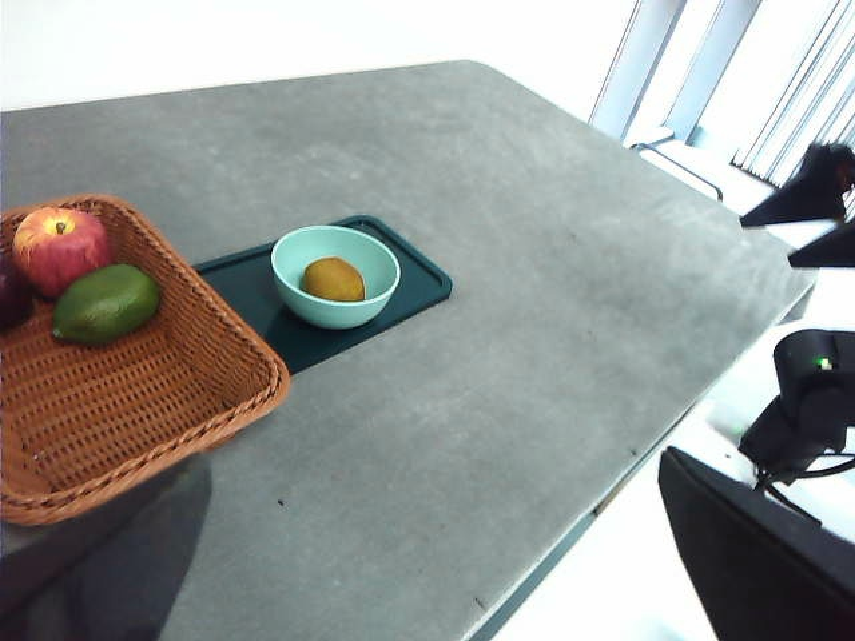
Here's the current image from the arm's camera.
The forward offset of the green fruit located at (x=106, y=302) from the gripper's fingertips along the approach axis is 33.8 centimeters.
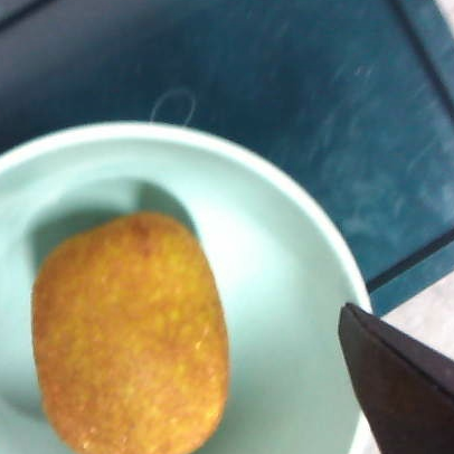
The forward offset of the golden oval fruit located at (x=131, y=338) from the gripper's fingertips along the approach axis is 0.6 centimeters.
